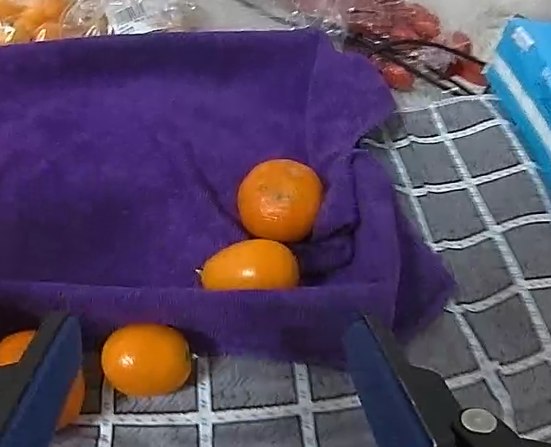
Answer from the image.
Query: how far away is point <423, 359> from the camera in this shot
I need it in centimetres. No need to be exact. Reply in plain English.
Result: The camera's distance to point <423, 359> comes out to 21 centimeters.
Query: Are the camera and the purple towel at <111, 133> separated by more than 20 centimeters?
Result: yes
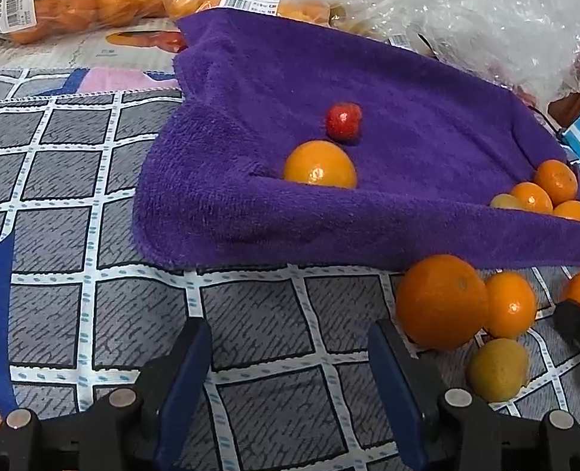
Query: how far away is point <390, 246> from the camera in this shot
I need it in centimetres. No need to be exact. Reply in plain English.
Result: The camera's distance to point <390, 246> comes out to 15 centimeters.
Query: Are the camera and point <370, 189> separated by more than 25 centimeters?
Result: no
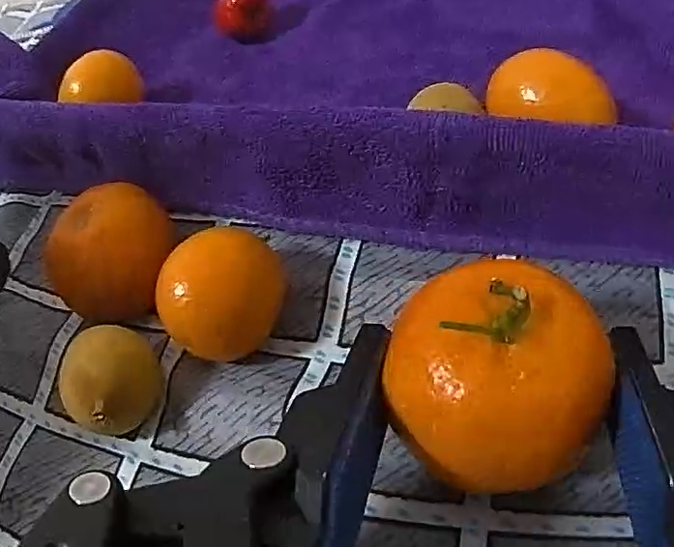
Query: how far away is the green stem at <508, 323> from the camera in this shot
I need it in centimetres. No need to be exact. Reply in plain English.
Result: The camera's distance to the green stem at <508, 323> comes out to 10 centimeters.
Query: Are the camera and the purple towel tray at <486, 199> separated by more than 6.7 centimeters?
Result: yes
